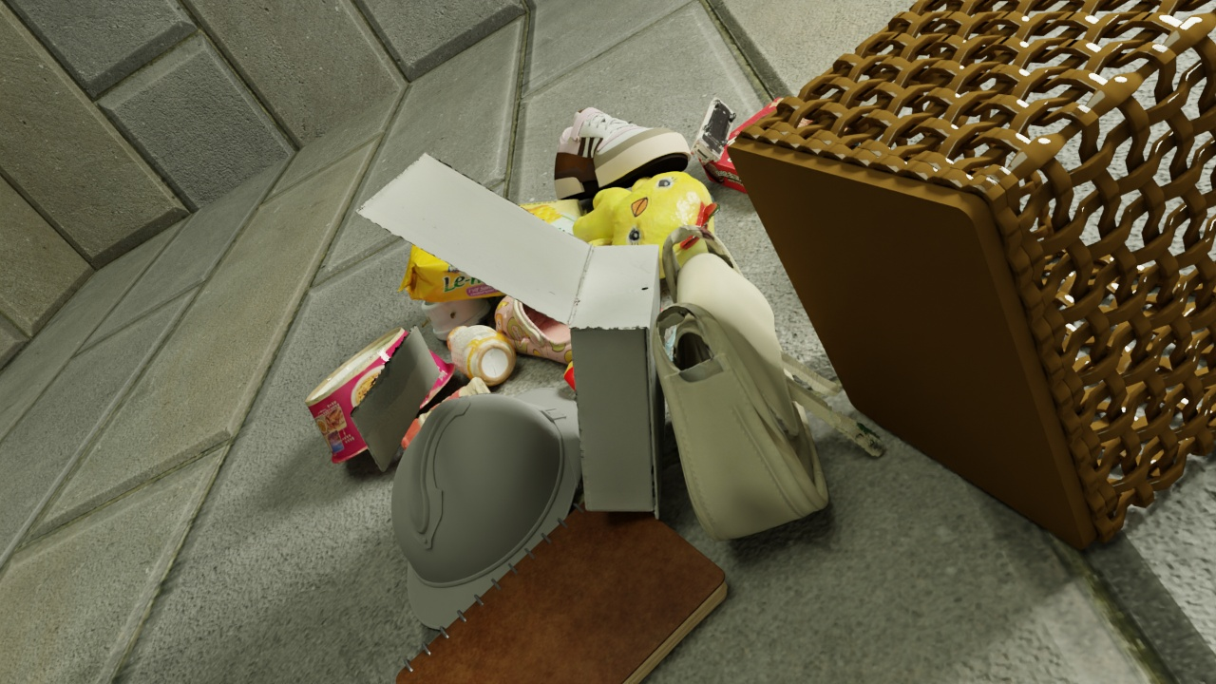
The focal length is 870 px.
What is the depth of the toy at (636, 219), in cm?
97.9
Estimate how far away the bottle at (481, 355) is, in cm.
100.9
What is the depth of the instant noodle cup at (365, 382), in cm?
100.7
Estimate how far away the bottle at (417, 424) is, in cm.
94.7
